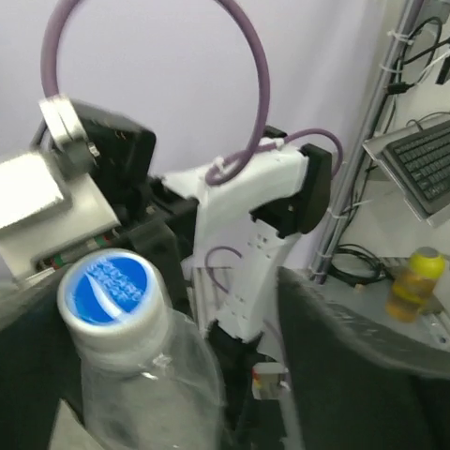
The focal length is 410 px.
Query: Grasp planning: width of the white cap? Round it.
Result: Roughly 1 inch.
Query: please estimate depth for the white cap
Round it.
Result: Roughly 5 inches.
